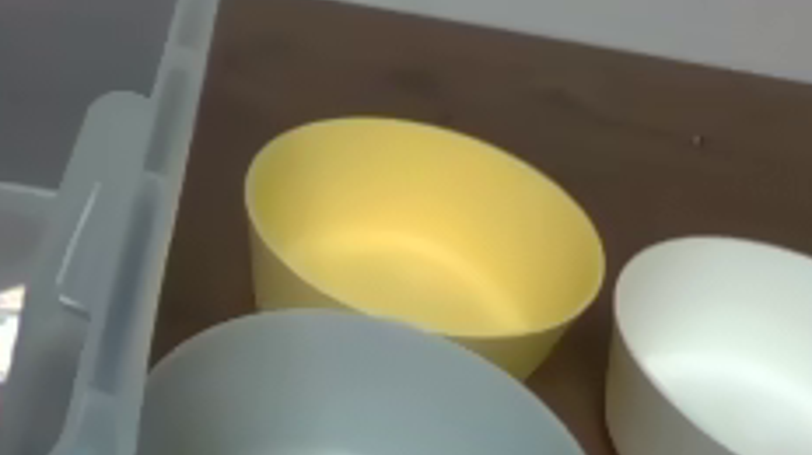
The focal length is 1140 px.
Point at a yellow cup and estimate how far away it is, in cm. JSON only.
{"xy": [418, 232], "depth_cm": 42.1}
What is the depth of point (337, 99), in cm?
51.0
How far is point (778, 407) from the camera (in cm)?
38.0
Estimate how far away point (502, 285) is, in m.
0.40
